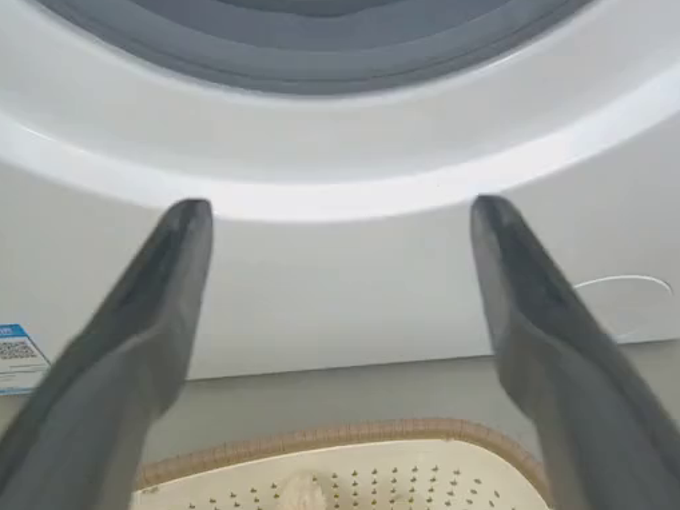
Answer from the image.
what's the real distance the surface at column 369, row 495 to the surface at column 373, row 15
Roughly is fine. Say it as you would aloud.

Thirty centimetres.

How distant is the surface at column 63, row 243 from the surface at column 337, row 387? Roughly is fine. Say it as you would aloud.

Twenty-seven centimetres.

Next: the surface at column 265, row 70 or the surface at column 369, row 495, which is closer to the camera?

The surface at column 265, row 70.

I need to know which is nearer the camera, the surface at column 337, row 387 or the surface at column 63, row 243.

The surface at column 63, row 243.

Could you work out the distance between the surface at column 265, row 70 and the surface at column 450, row 243? Roughly is fine. Say it as you would aloud.

Seventeen centimetres.

